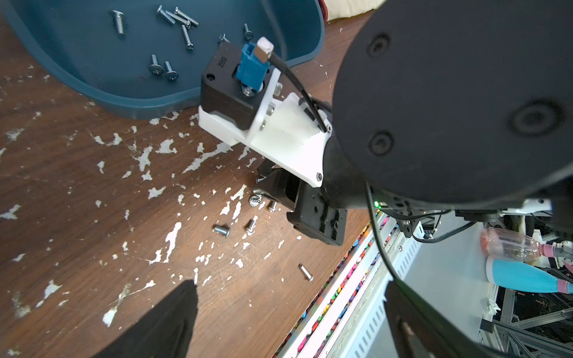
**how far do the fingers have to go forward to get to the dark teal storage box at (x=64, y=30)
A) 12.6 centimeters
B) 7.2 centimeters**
A

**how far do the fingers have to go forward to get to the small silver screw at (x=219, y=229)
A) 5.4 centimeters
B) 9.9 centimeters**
B

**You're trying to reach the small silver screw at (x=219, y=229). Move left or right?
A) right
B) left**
B

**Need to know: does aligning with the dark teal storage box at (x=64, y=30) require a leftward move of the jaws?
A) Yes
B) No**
A

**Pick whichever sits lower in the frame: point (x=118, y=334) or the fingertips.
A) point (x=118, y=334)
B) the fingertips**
A

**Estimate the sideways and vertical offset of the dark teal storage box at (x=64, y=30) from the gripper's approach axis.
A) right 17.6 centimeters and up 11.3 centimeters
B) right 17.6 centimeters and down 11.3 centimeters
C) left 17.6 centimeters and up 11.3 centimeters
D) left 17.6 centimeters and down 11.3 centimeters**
C

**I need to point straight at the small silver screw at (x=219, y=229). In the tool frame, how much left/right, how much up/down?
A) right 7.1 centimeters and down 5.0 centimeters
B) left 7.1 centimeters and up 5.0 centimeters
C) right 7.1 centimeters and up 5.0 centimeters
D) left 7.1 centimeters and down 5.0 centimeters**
D

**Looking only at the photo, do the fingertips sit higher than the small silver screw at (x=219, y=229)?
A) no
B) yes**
A

